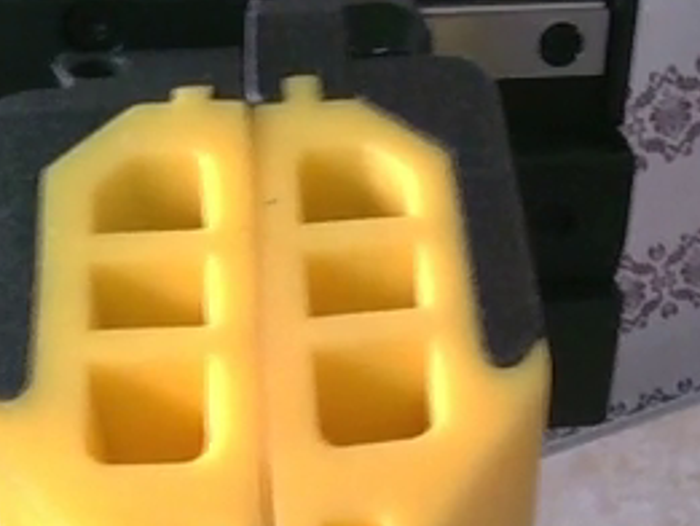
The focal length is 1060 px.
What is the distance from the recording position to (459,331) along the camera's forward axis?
93mm

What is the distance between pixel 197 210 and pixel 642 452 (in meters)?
0.716

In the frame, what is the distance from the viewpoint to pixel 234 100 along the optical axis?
0.110 metres

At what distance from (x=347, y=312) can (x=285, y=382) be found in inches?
0.57

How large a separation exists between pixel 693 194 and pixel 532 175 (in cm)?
68.3

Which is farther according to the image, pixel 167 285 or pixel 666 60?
pixel 666 60

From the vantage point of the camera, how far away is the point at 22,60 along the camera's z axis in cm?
12.9

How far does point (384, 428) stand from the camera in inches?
3.80

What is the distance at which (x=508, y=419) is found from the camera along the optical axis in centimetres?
8.8

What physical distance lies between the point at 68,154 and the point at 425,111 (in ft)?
0.116

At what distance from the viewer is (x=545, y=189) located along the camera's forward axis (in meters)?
0.148

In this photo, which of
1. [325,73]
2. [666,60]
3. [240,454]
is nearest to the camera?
[240,454]

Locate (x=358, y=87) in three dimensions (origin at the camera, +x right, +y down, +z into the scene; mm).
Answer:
(1, -18, 113)

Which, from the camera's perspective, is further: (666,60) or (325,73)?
(666,60)

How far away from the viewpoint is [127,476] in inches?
3.32

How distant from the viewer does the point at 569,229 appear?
5.95 inches

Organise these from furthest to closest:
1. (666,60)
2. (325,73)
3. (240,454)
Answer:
(666,60)
(325,73)
(240,454)

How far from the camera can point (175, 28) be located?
128 millimetres

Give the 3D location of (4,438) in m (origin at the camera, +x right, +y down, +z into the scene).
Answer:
(-0.028, 0.014, 0.087)

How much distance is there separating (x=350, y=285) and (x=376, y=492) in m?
0.024

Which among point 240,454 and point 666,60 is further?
point 666,60

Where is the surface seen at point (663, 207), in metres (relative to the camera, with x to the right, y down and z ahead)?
(0.236, -0.041, 0.790)
